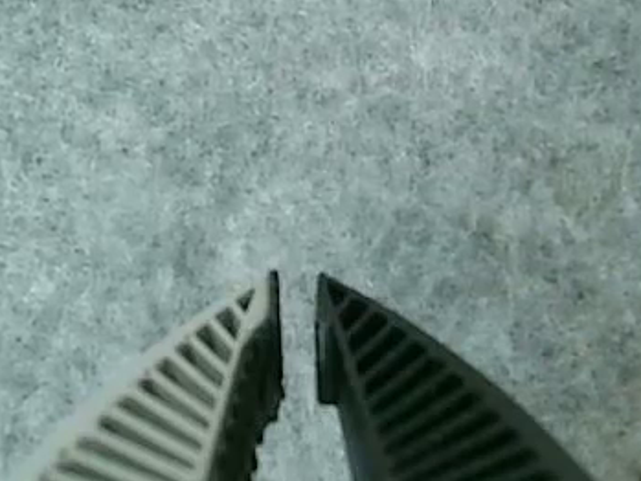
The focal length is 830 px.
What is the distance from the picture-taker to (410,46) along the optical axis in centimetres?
18.3

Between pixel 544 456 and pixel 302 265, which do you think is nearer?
pixel 544 456

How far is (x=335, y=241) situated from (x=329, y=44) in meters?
0.043

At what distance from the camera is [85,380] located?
0.173 meters

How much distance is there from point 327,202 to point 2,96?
0.071 meters

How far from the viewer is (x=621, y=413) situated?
7.30 inches

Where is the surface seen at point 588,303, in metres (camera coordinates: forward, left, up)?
(0.185, -0.060, -0.014)

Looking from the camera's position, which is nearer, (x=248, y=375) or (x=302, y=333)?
(x=248, y=375)

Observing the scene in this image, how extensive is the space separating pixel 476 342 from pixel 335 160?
50mm

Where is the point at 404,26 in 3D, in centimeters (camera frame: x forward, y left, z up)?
(18.3, -1.9, 4.8)

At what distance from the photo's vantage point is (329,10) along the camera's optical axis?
182mm

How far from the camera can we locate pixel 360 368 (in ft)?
0.378

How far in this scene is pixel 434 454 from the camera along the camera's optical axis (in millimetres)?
95

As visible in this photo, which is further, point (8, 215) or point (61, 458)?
point (8, 215)

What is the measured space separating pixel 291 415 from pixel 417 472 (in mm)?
86

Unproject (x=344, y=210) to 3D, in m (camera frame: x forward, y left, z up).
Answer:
(0.180, -0.005, 0.007)

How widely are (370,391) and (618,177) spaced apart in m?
0.103

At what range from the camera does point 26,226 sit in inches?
6.84

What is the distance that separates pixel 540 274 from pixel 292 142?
62mm

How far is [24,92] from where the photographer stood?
175 millimetres

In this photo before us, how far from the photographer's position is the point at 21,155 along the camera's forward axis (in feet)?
0.572
